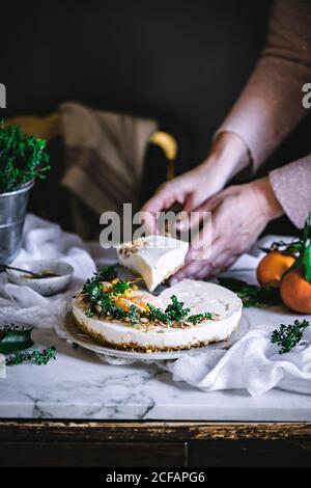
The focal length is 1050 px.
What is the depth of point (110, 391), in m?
1.226
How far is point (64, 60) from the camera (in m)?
2.577
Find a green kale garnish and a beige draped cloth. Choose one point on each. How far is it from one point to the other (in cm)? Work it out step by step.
Green kale garnish: pixel (32, 357), depth ≈ 129.9 cm
Beige draped cloth: pixel (104, 156), depth ≈ 241.5 cm
Offset across the image ≈ 34.4 cm
Depth offset = 241.5 - 129.9 = 111.6 cm
Straight-line distance = √(offset across the image² + depth offset²) = √(34.4² + 111.6²) = 116.8 cm
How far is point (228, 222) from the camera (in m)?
1.587
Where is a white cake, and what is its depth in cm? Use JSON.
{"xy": [170, 333], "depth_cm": 127.3}
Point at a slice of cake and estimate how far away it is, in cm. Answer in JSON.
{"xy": [153, 258], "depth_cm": 144.7}
